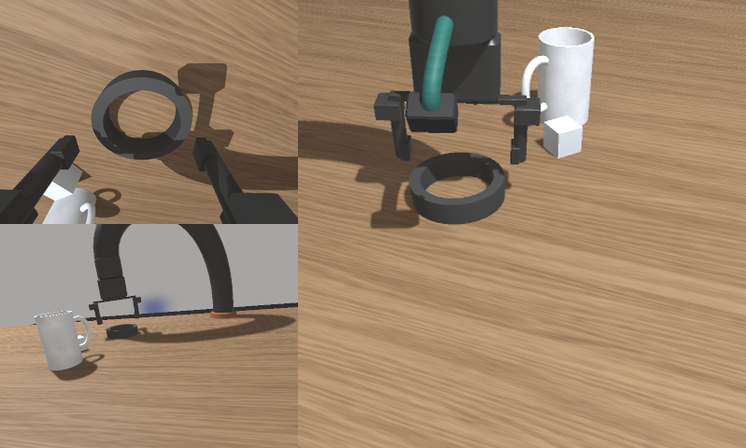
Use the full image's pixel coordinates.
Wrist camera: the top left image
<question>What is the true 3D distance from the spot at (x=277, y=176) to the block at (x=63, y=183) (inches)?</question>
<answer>13.1 in</answer>
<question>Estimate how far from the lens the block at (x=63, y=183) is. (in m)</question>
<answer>0.168 m</answer>
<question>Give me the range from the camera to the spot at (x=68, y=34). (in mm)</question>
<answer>109 mm</answer>
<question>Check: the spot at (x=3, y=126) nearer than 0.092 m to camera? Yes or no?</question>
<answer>no</answer>
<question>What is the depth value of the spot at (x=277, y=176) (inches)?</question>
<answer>8.8 in</answer>
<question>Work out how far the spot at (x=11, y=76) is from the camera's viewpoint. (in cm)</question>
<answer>12.5 cm</answer>
